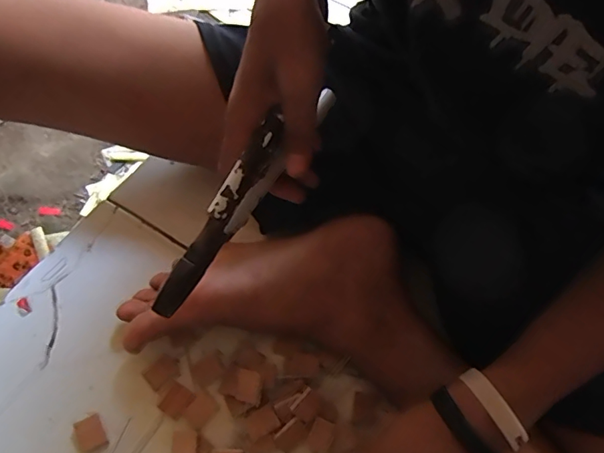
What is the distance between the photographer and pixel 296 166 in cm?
32.3

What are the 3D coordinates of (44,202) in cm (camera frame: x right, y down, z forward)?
(-30.2, -3.0, 58.4)

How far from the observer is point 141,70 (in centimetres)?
42.4

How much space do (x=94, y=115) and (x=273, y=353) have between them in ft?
0.865

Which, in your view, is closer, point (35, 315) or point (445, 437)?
point (445, 437)

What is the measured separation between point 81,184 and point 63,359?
0.257m

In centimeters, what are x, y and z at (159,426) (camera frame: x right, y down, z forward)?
(-11.3, 16.0, 39.4)

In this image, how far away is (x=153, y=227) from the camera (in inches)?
18.59

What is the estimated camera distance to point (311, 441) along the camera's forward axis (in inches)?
15.41

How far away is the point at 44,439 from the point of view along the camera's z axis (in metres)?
0.389

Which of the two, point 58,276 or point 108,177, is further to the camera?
point 108,177

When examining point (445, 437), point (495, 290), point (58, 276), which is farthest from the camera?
point (58, 276)

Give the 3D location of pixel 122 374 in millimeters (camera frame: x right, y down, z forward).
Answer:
(-148, 122, 409)

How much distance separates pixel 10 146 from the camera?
0.616m

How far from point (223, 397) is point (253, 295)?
3.52 inches

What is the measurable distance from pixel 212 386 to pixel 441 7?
1.098 feet

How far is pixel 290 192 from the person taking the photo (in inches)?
14.46

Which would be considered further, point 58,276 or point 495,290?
point 58,276

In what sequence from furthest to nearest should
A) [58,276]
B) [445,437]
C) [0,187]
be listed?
[0,187], [58,276], [445,437]

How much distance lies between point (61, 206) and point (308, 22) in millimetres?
424

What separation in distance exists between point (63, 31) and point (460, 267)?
382mm

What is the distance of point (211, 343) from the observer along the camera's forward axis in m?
0.425

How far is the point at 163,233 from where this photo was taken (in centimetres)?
47.0
